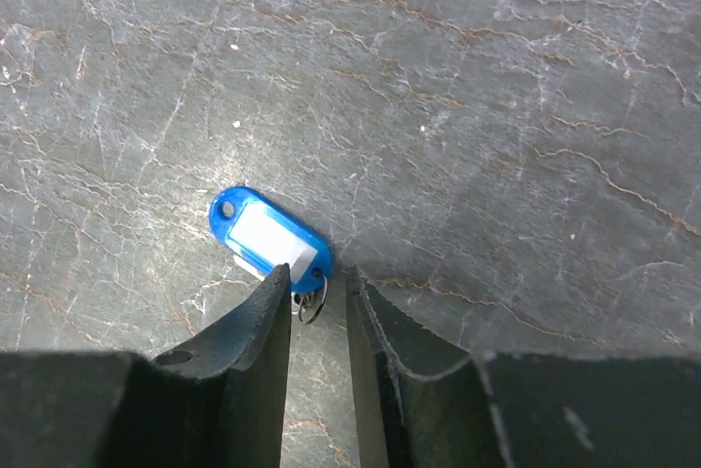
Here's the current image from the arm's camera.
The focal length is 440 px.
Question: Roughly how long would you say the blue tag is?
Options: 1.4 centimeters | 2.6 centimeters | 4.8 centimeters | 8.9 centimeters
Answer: 4.8 centimeters

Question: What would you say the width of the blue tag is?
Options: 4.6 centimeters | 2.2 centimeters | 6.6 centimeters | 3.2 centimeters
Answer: 2.2 centimeters

